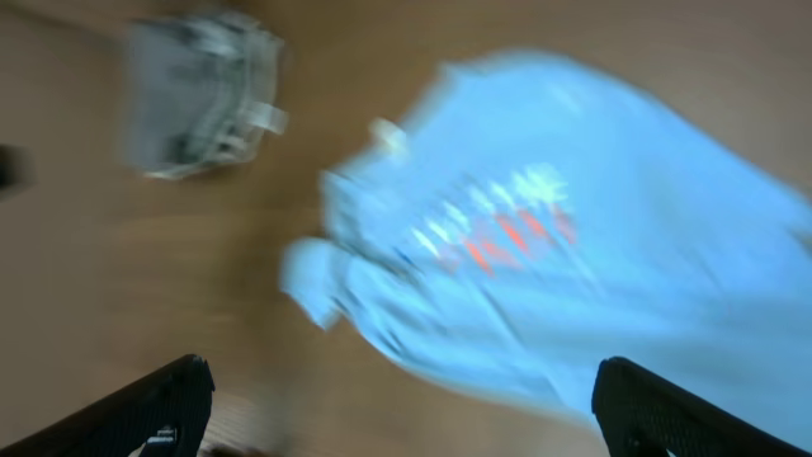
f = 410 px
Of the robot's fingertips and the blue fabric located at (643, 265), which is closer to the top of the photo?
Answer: The blue fabric located at (643, 265) is closer to the top edge than the robot's fingertips.
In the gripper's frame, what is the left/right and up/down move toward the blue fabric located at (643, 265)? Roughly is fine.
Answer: Aligning the claw with the blue fabric located at (643, 265) in the tool frame takes 22 centimeters right and 11 centimeters down.
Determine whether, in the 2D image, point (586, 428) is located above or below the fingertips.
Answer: Point (586, 428) appears below the fingertips in the 2D image.
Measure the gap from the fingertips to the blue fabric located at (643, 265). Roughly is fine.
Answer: Around 35 centimeters to the blue fabric located at (643, 265).
